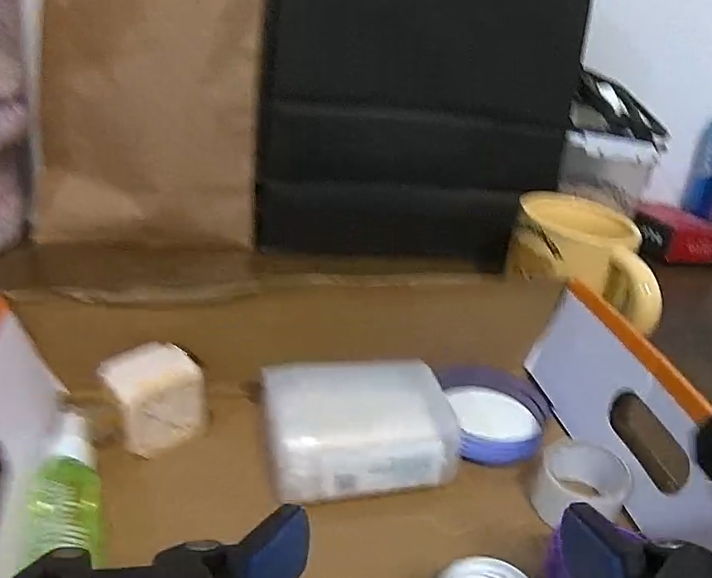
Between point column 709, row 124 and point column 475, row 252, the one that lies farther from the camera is point column 709, row 124.
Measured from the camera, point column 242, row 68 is 19 inches away.
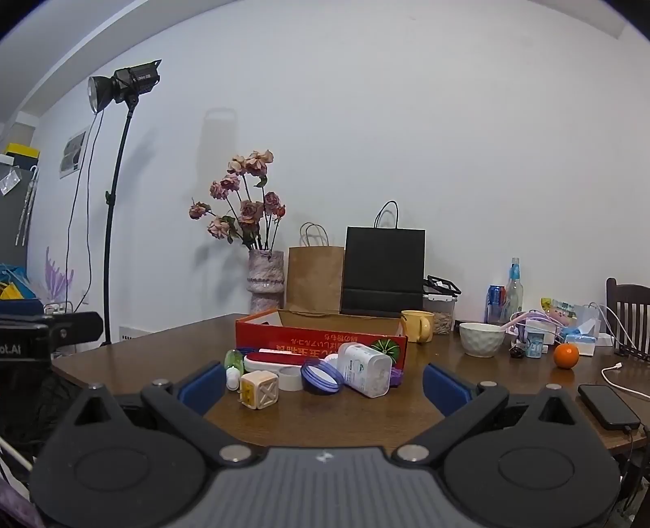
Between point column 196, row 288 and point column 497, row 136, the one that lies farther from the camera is point column 196, row 288.
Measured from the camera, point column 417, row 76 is 38 inches away.
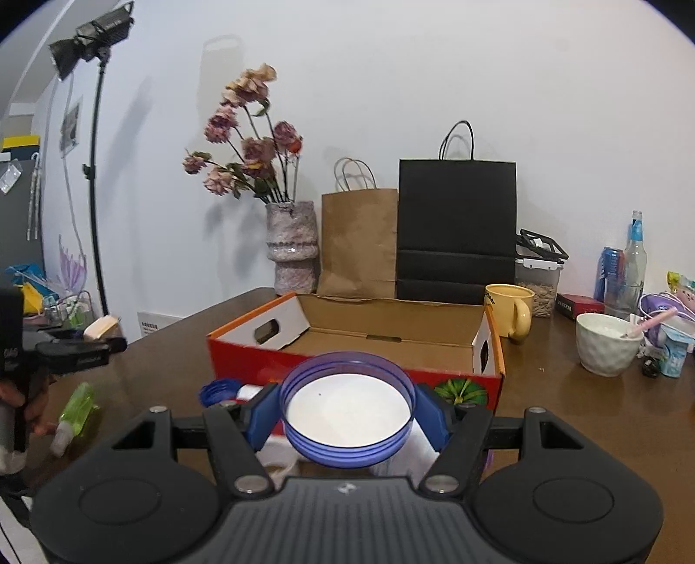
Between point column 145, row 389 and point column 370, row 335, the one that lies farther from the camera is point column 370, row 335.
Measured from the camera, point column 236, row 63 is 31 inches away.
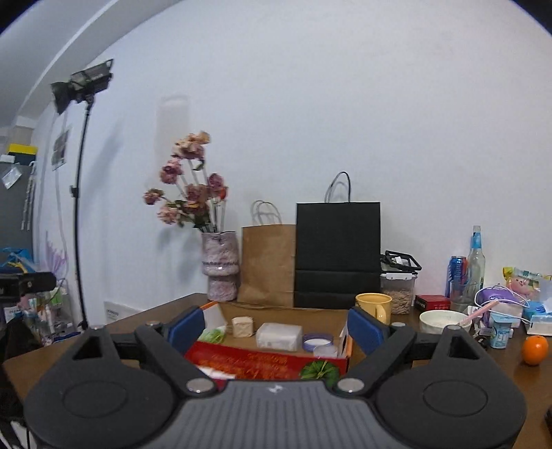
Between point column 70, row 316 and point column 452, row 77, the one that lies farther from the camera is point column 70, row 316.
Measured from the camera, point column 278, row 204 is 35 inches away.
